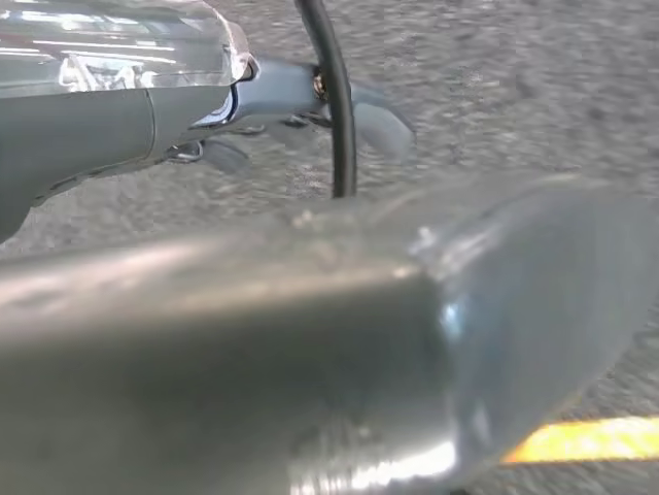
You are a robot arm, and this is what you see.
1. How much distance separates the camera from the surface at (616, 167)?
62.2 cm
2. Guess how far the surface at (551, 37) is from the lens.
66.0 cm
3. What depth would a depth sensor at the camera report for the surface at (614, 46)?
63.6 cm
